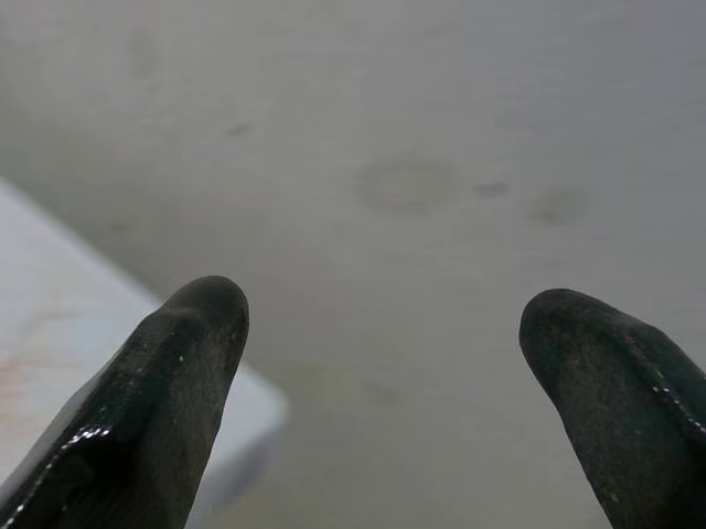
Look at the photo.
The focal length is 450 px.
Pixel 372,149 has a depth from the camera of 33.3 centimetres.
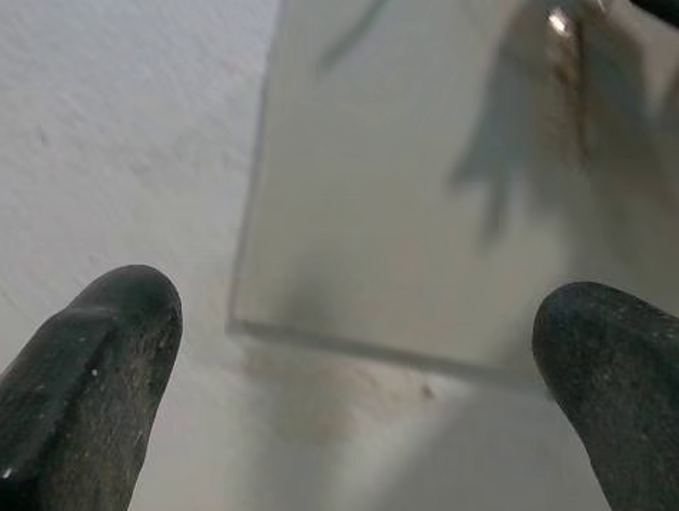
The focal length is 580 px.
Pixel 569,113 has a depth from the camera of 22.7 centimetres.
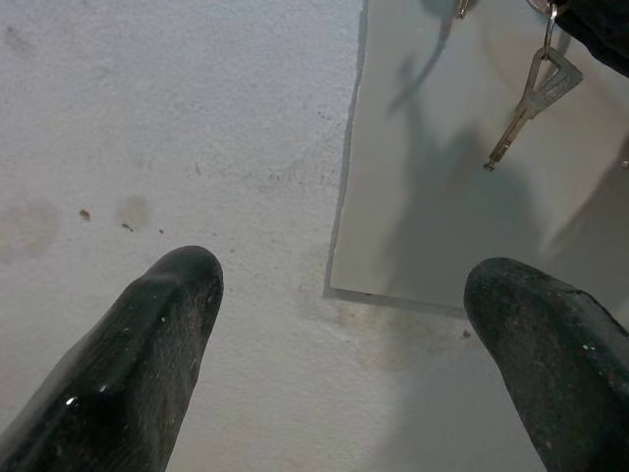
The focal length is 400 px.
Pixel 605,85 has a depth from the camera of 20.8 centimetres.
